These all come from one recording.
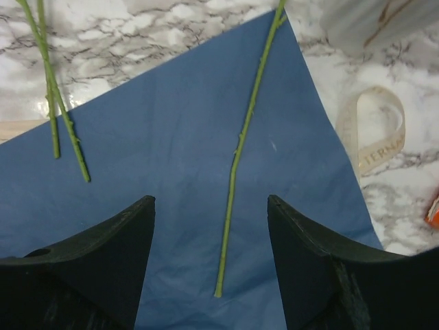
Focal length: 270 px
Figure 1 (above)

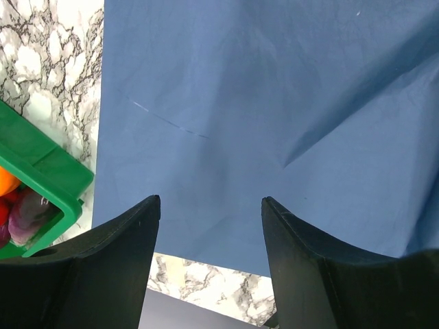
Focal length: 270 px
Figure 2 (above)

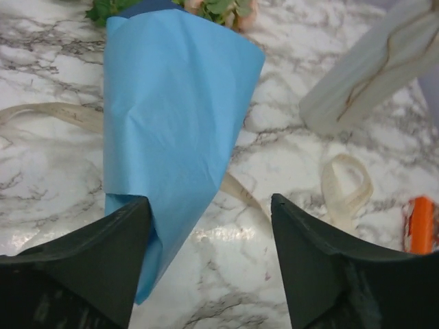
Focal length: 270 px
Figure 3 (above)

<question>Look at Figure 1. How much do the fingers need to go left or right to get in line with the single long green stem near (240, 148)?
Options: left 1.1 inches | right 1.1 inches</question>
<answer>right 1.1 inches</answer>
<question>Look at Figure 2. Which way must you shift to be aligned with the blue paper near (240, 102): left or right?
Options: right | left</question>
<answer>right</answer>
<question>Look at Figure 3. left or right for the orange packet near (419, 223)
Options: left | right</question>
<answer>right</answer>
